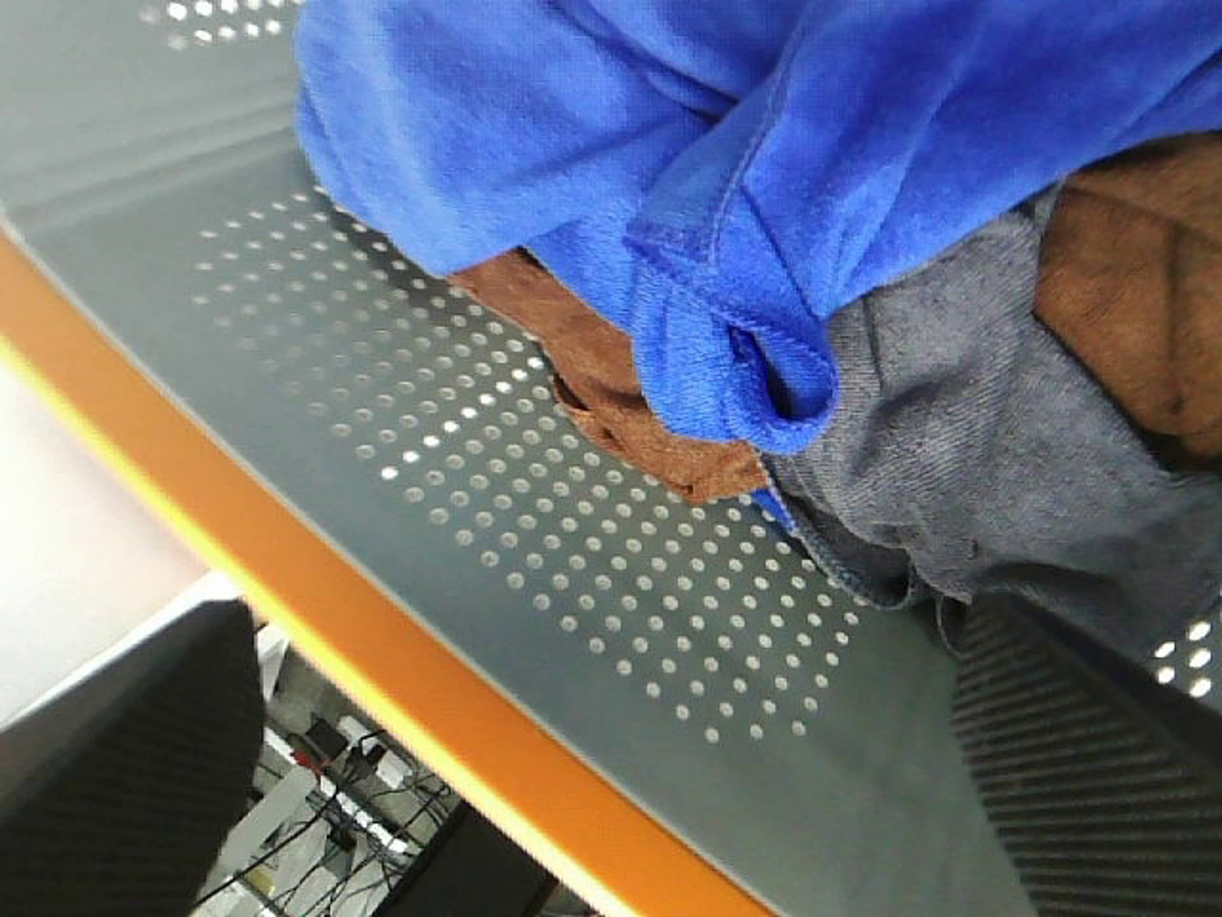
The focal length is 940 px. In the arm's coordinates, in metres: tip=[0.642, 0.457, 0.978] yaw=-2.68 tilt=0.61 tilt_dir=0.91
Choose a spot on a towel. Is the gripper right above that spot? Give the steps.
Towel: at (764, 132)
Where the gripper would land: (962, 217)
Error right in the picture ≈ -0.042 m
Error up in the picture ≈ 0.024 m
Picture right, in the arm's axes = (cos(yaw), sin(yaw)) = (cos(-2.68), sin(-2.68)) = (-0.895, -0.445)
Picture up, in the arm's axes = (-sin(yaw), cos(yaw)) = (0.445, -0.895)
Move = error right · picture right + error up · picture up = -0.042 · (-0.895, -0.445) + 0.024 · (0.445, -0.895) = (0.048, -0.003) m
New position = tip + move = (0.642, 0.457) + (0.048, -0.003) = (0.690, 0.454) m
Length of the move = √(0.048² + (-0.003)²) = 0.048 m
Lined up (within 0.02 m)? 0.048 ≥ 0.02, so no
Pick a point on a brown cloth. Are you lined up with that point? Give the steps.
Brown cloth: at (611, 383)
Where the gripper would land: (962, 217)
Error right in the picture ≈ -0.101 m
Error up in the picture ≈ -0.086 m
Picture right, in the arm's axes = (cos(yaw), sin(yaw)) = (cos(-2.68), sin(-2.68)) = (-0.895, -0.445)
Picture up, in the arm's axes = (-sin(yaw), cos(yaw)) = (0.445, -0.895)
Move = error right · picture right + error up · picture up = -0.101 · (-0.895, -0.445) + (-0.086) · (0.445, -0.895) = (0.052, 0.122) m
New position = tip + move = (0.642, 0.457) + (0.052, 0.122) = (0.694, 0.579) m
Length of the move = √(0.052² + 0.122²) = 0.133 m
Lined up (within 0.02 m)? 0.133 ≥ 0.02, so no
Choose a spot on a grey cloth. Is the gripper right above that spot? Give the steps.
Grey cloth: at (953, 461)
Where the gripper would land: (962, 217)
Error right in the picture ≈ 0.016 m
Error up in the picture ≈ -0.066 m
Picture right, in the arm's axes = (cos(yaw), sin(yaw)) = (cos(-2.68), sin(-2.68)) = (-0.895, -0.445)
Picture up, in the arm's axes = (-sin(yaw), cos(yaw)) = (0.445, -0.895)
Move = error right · picture right + error up · picture up = 0.016 · (-0.895, -0.445) + (-0.066) · (0.445, -0.895) = (-0.044, 0.052) m
New position = tip + move = (0.642, 0.457) + (-0.044, 0.052) = (0.598, 0.509) m
Length of the move = √((-0.044)² + 0.052²) = 0.068 m
Lined up (within 0.02 m)? 0.068 ≥ 0.02, so no
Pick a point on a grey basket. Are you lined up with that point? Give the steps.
Grey basket: at (571, 572)
Where the gripper would land: (962, 217)
Error right in the picture ≈ -0.075 m
Error up in the picture ≈ -0.113 m
Picture right, in the arm's axes = (cos(yaw), sin(yaw)) = (cos(-2.68), sin(-2.68)) = (-0.895, -0.445)
Picture up, in the arm's axes = (-sin(yaw), cos(yaw)) = (0.445, -0.895)
Move = error right · picture right + error up · picture up = -0.075 · (-0.895, -0.445) + (-0.113) · (0.445, -0.895) = (0.017, 0.135) m
New position = tip + move = (0.642, 0.457) + (0.017, 0.135) = (0.659, 0.592) m
Length of the move = √(0.017² + 0.135²) = 0.136 m
Lined up (within 0.02 m)? 0.136 ≥ 0.02, so no
